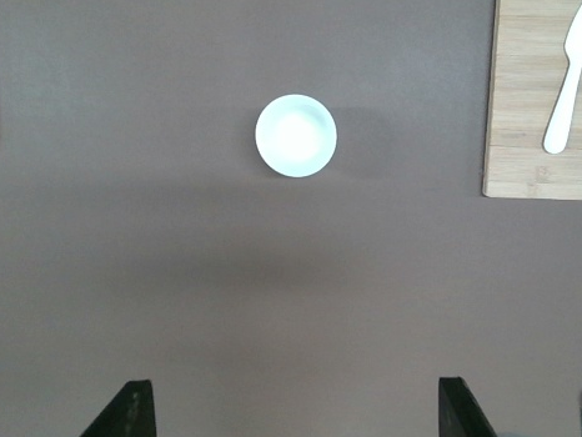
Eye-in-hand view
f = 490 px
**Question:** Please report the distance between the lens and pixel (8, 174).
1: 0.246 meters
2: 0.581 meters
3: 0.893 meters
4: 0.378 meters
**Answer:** 2

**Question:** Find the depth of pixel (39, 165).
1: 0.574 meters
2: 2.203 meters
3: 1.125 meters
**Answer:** 1

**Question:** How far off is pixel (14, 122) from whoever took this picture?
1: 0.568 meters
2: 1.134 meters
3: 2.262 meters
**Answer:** 1

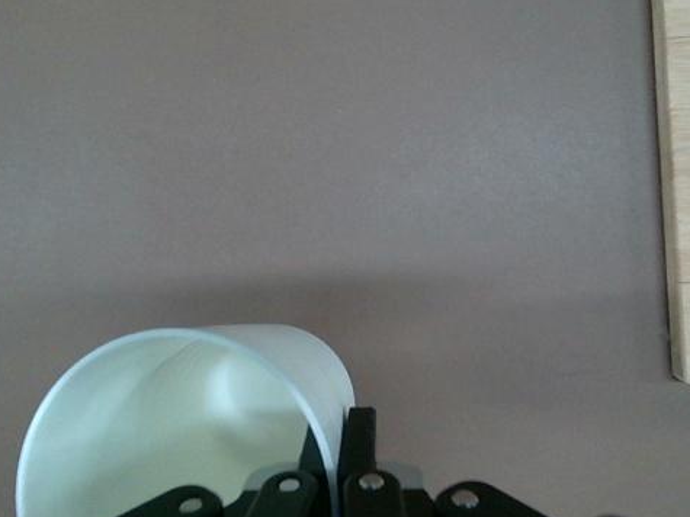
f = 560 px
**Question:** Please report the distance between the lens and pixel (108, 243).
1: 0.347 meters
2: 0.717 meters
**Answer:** 1

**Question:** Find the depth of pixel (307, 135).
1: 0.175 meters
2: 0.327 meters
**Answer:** 2

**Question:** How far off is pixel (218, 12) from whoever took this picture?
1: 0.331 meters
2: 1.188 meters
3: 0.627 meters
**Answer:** 1

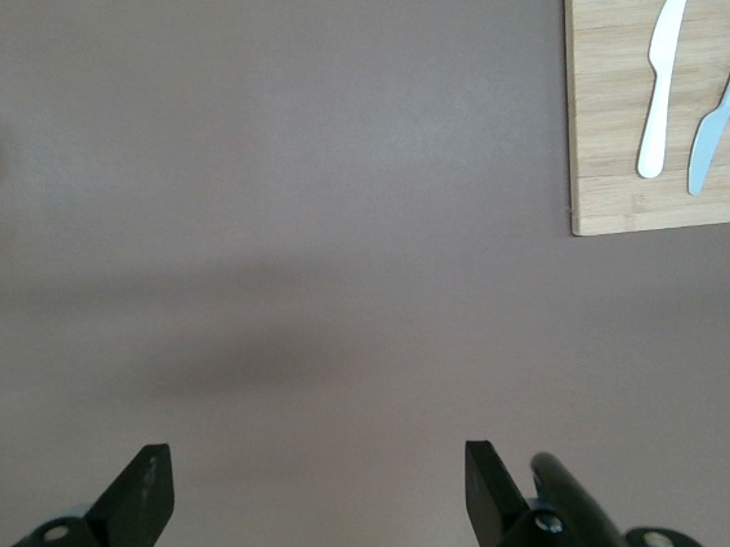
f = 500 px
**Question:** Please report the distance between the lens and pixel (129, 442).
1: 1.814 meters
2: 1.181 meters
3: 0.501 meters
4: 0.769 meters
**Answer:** 3

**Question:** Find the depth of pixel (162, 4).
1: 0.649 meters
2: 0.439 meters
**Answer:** 2

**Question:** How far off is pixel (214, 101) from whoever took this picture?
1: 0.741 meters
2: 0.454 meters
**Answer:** 2

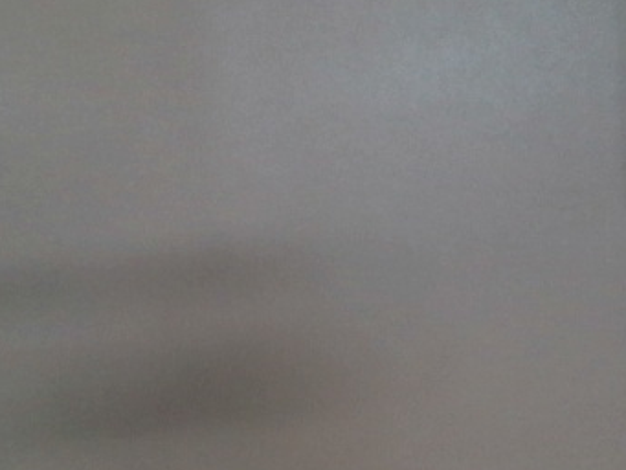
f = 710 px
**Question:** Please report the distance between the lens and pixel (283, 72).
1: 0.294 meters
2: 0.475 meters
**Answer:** 2

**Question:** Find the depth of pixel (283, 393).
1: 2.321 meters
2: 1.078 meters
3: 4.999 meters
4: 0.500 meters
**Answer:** 4

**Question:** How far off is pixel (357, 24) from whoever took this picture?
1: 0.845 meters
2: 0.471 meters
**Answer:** 2

